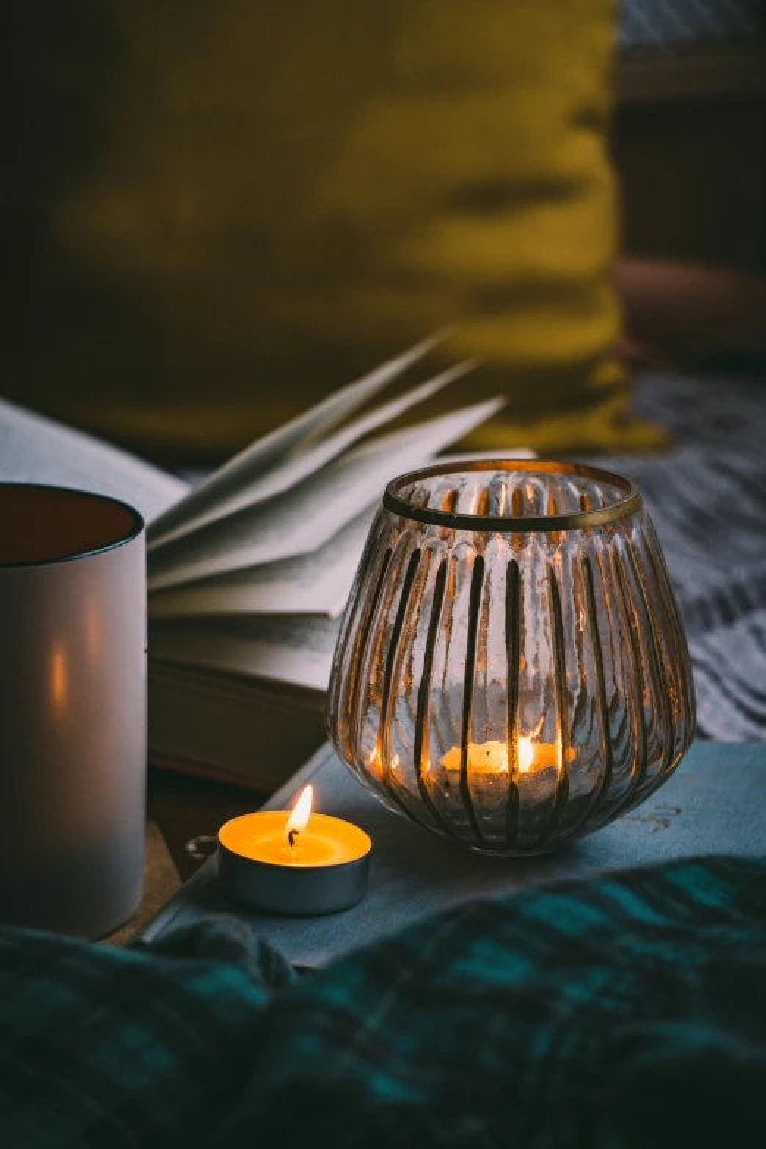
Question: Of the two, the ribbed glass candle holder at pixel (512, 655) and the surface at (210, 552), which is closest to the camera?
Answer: the ribbed glass candle holder at pixel (512, 655)

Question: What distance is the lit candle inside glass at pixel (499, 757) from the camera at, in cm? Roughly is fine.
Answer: 54 centimetres

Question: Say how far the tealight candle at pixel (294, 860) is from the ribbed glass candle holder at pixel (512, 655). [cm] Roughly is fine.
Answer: 8 centimetres

